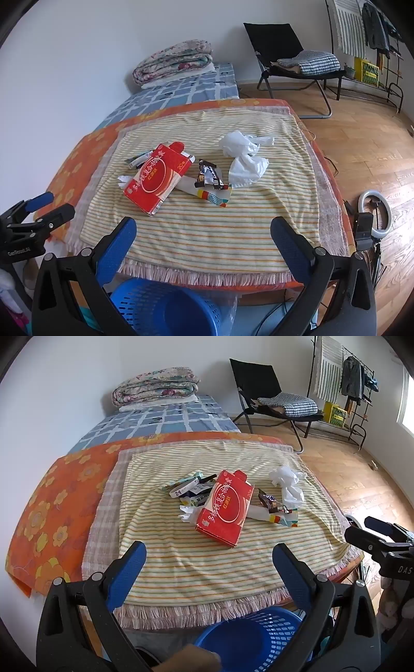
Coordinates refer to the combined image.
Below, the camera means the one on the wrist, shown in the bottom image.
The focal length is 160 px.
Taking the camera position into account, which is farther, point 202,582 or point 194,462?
point 194,462

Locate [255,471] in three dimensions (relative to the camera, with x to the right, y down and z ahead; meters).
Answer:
(0.138, -0.081, 0.440)

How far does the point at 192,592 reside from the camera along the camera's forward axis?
221mm

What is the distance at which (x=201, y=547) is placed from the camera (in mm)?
277

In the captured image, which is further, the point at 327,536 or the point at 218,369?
the point at 218,369

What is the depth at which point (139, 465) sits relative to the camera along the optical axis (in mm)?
432

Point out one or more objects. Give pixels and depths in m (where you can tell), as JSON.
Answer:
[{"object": "number", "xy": [184, 488], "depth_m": 0.326}, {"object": "yellow striped fringed cloth", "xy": [207, 568], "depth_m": 0.250}, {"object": "blue perforated plastic basket", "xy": [255, 635]}, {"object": "dark brown snack wrapper", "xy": [269, 501], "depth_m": 0.318}]

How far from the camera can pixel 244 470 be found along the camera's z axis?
438 millimetres

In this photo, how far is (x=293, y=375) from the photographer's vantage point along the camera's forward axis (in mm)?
1263

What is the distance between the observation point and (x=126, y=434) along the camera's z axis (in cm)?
70.3

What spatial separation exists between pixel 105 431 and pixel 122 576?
1041mm

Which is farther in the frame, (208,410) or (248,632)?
(208,410)

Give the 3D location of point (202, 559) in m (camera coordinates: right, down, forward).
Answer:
(-0.009, 0.104, 0.260)

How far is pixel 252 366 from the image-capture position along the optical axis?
1.218m

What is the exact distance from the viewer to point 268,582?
23.1 centimetres

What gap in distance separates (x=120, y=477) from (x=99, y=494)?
80mm

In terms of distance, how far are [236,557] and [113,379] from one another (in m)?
1.841

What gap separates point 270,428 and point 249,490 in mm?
1597
